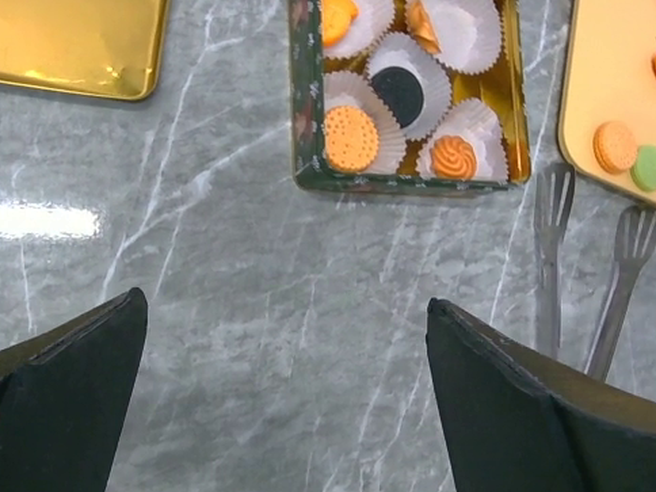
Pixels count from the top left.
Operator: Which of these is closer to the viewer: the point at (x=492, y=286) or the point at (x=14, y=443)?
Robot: The point at (x=14, y=443)
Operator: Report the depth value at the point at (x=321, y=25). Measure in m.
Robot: 0.342 m
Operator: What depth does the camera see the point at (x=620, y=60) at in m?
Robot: 0.531 m
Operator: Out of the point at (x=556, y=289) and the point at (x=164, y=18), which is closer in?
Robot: The point at (x=164, y=18)
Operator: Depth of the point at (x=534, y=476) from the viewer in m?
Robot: 0.082 m
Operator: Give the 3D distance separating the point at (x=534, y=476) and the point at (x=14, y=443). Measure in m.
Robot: 0.081 m
